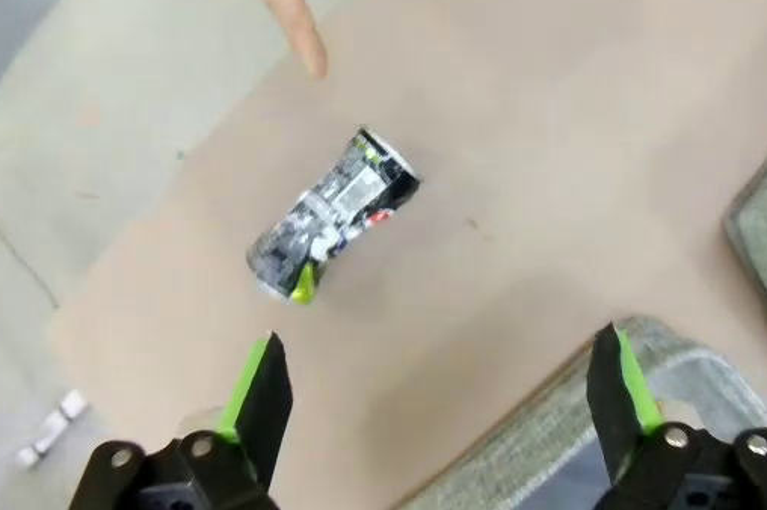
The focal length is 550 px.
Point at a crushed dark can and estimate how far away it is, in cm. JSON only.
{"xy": [369, 181], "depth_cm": 30.8}
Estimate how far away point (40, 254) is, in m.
1.33
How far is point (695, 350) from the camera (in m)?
0.25
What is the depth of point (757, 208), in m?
0.30
